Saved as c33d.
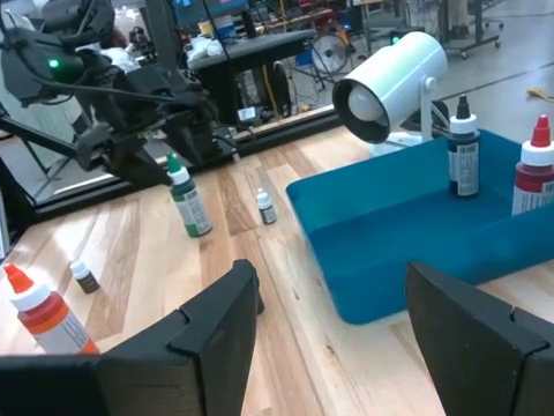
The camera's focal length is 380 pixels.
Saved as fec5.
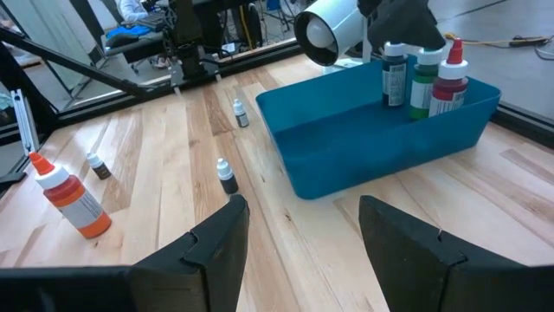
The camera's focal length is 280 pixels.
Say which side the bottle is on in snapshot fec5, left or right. left
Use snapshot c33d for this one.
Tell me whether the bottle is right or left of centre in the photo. left
